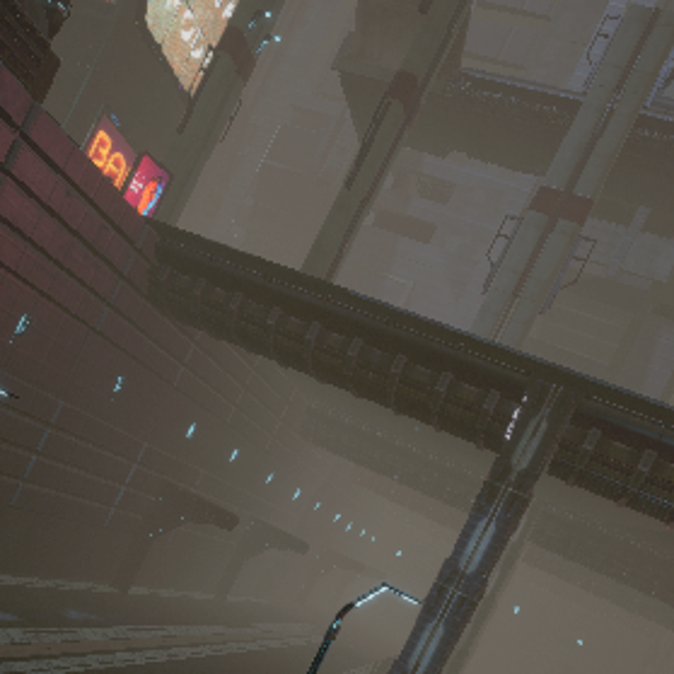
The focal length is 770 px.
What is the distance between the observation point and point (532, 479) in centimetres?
2065

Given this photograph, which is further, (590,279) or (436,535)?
(436,535)

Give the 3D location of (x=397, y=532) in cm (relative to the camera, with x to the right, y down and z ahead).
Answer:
(590, 2015, 7777)

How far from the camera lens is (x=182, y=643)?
25.5 metres

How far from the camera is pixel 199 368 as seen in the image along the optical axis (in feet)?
99.2

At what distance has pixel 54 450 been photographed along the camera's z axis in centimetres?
2317

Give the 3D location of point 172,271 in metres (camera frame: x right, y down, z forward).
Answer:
(-5.26, -1.88, 24.61)

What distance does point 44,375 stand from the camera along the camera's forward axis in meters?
22.0

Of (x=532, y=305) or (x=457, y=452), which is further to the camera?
(x=457, y=452)

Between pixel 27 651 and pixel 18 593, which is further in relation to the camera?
pixel 18 593

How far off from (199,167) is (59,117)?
6.65 metres

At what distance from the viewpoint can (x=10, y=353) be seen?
67.1 feet

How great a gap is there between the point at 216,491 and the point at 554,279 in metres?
17.1

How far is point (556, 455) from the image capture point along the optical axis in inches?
823

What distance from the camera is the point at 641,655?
69852 mm

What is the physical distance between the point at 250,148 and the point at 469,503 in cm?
4149

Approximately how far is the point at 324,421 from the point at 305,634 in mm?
12478

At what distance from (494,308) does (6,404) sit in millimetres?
20032

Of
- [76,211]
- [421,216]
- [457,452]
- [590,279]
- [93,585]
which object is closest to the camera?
[76,211]

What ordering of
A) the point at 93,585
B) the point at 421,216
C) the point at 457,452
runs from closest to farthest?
the point at 93,585
the point at 457,452
the point at 421,216

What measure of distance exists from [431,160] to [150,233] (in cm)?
3421

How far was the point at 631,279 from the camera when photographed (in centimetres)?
4395

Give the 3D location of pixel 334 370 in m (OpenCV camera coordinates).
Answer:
(-0.19, 1.15, 23.13)
